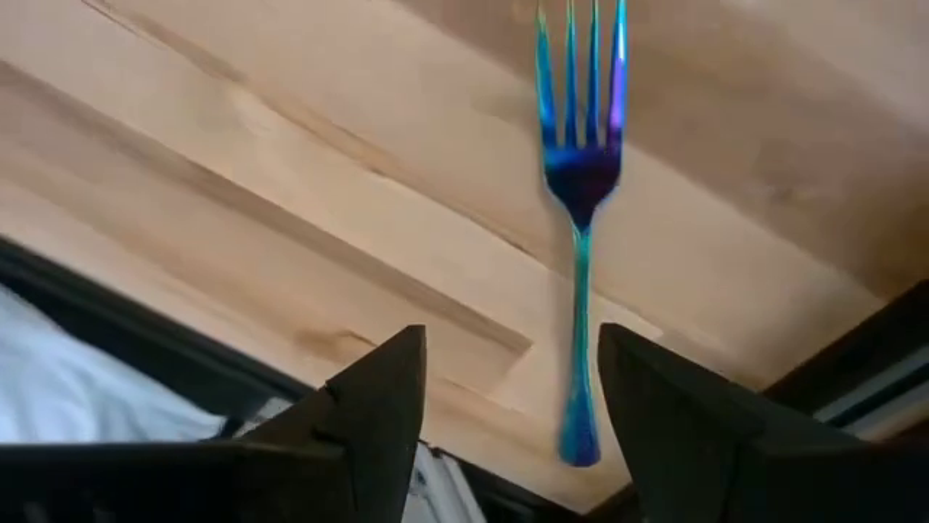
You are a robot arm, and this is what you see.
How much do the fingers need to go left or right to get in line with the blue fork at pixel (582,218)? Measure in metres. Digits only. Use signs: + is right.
0.028
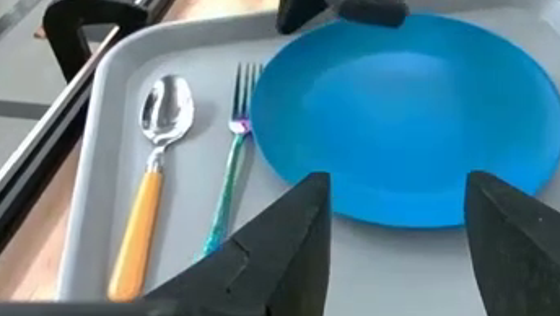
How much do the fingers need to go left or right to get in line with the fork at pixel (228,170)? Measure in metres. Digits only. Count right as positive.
-0.106
